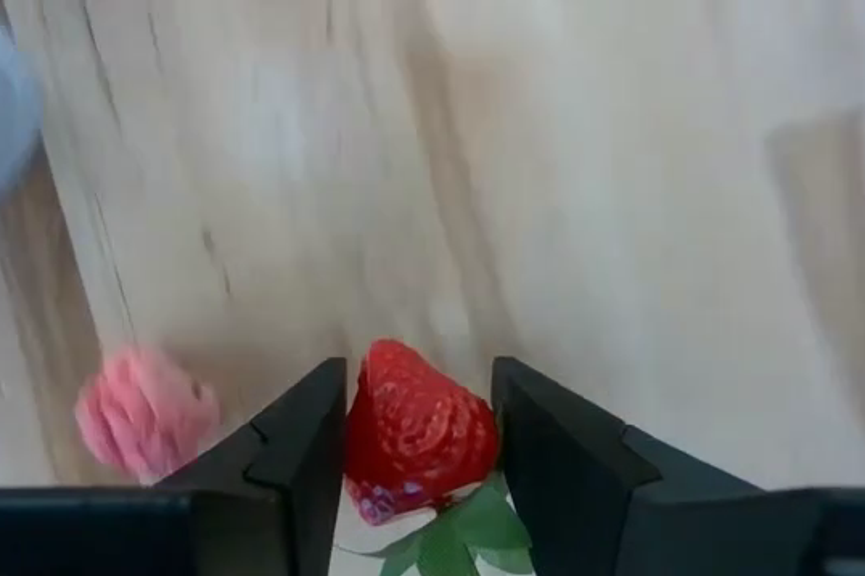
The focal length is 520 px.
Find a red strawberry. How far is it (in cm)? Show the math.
Pixel: (422, 436)
Edge pixels: (422, 357), (422, 506)
Apparent size = 506 - 357 = 149 px
Actual size ≈ 2.7 cm
Distance from the camera = focal length · actual size / apparent size = 520 · 2.7 / 149 = 9.4 cm
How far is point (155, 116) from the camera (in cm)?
12.2
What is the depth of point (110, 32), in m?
0.121
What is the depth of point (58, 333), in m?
0.119
